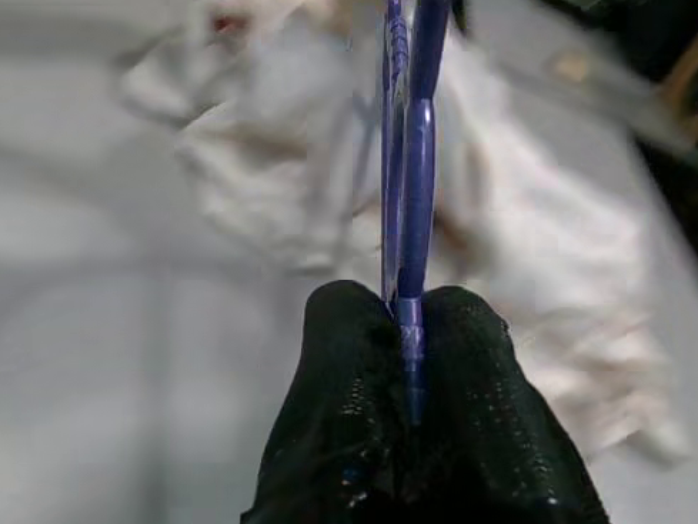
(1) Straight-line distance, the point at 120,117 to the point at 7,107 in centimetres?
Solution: 5.8 centimetres
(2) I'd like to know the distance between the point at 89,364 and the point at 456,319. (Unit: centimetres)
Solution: 18.3 centimetres
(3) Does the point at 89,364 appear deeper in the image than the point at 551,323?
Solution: Nope
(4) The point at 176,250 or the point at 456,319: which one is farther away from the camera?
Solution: The point at 176,250
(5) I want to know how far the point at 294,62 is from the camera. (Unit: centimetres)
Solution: 28.6 centimetres
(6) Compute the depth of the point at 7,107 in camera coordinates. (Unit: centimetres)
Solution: 31.2 centimetres
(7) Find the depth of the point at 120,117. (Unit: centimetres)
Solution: 34.4 centimetres
